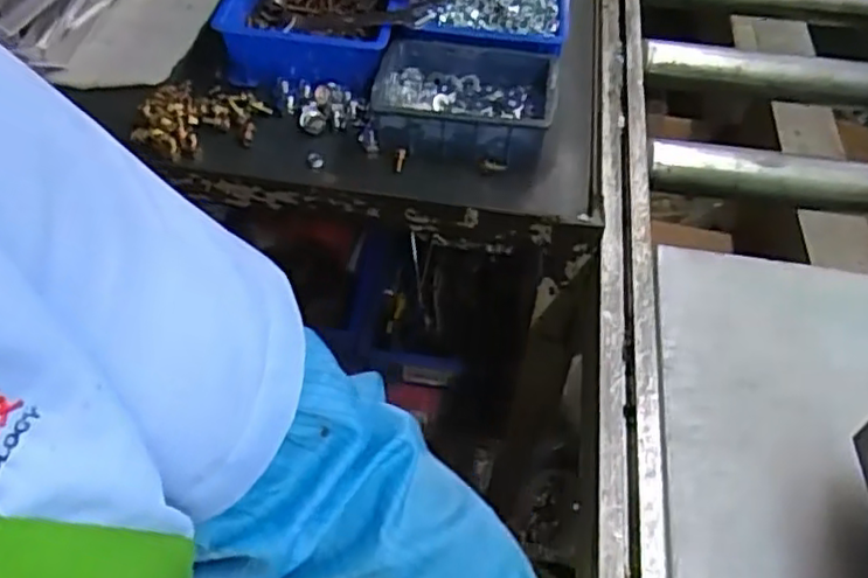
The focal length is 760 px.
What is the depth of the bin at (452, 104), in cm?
62.8
